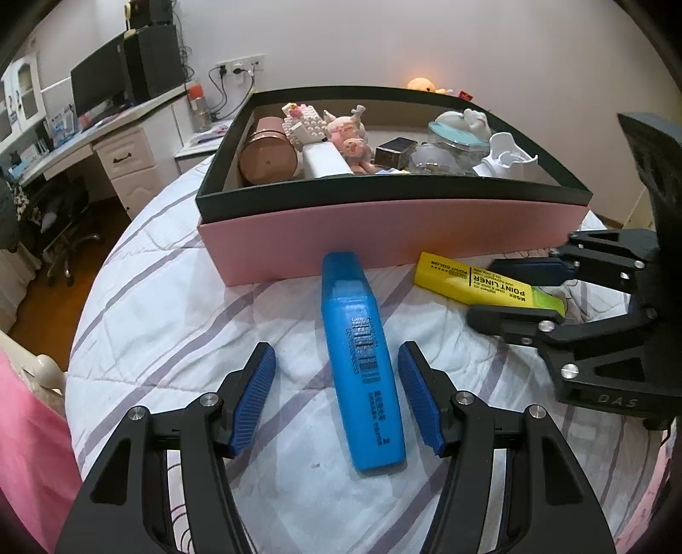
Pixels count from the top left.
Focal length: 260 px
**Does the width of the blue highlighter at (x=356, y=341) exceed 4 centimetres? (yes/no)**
No

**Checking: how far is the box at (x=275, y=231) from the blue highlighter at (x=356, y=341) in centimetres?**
~6.0 centimetres

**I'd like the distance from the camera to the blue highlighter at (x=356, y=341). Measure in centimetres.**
~10.3 centimetres

